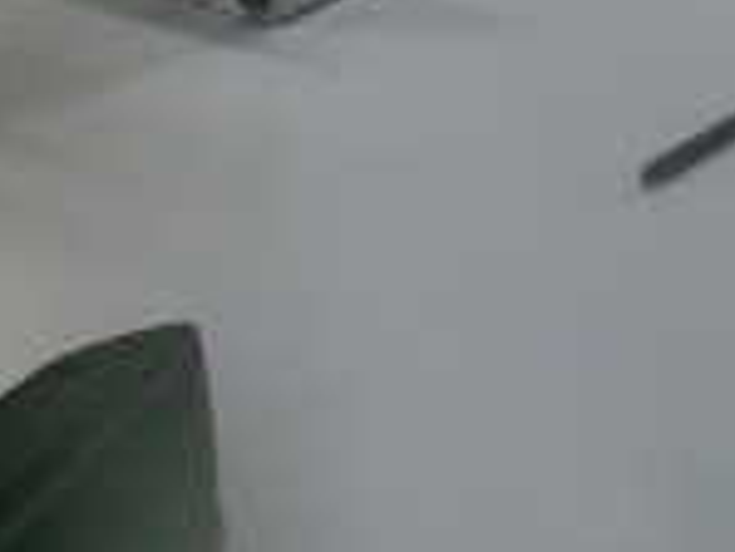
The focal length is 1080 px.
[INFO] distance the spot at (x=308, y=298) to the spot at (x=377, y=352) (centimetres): 2.9
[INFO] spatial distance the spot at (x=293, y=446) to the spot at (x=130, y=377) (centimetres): 14.7
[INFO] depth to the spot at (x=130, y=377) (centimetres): 8.4
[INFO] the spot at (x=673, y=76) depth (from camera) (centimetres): 32.1
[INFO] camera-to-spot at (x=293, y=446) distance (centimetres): 22.8
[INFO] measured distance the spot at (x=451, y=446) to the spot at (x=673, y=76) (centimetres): 16.1
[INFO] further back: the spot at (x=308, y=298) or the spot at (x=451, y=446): spot at (x=308, y=298)
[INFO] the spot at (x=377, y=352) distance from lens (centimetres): 24.6
